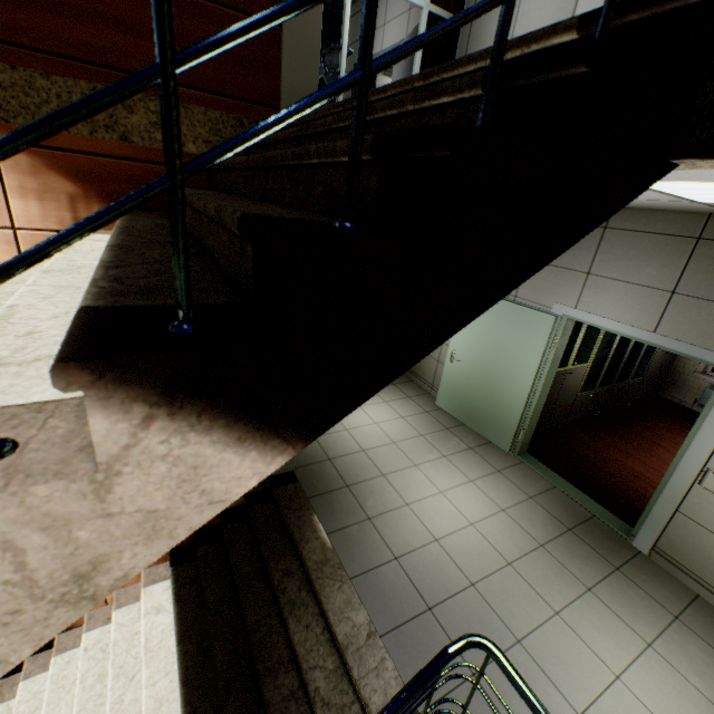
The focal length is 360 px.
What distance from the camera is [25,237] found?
236 centimetres

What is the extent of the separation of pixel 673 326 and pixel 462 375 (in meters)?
2.62

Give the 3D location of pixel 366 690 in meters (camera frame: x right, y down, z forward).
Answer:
(0.06, 2.27, 2.43)

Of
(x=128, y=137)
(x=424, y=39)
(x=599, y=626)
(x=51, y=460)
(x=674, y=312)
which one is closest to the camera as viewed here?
(x=51, y=460)

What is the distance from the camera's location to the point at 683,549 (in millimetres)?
3486

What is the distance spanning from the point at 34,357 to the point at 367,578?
10.4 ft

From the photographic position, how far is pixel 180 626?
326 centimetres

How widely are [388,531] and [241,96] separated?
4001mm

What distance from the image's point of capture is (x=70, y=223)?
96.1 inches

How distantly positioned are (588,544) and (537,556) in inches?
26.6

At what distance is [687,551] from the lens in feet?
11.3

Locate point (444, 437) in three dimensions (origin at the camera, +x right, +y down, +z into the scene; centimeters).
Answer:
(129, 120, 528)

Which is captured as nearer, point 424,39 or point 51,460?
point 51,460

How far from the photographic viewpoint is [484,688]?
2.52 meters

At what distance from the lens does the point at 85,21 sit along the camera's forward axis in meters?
2.11

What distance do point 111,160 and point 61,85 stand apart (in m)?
0.42

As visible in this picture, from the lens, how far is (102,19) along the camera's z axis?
214cm

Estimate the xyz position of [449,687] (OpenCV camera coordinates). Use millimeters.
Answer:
(645, 2316, 2500)

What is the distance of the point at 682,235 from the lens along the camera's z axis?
3.27 metres

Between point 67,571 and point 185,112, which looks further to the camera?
point 185,112

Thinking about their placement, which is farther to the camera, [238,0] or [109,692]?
[109,692]

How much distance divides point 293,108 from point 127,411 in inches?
19.4

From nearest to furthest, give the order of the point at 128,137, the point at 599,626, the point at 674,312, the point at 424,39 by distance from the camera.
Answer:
1. the point at 424,39
2. the point at 128,137
3. the point at 599,626
4. the point at 674,312
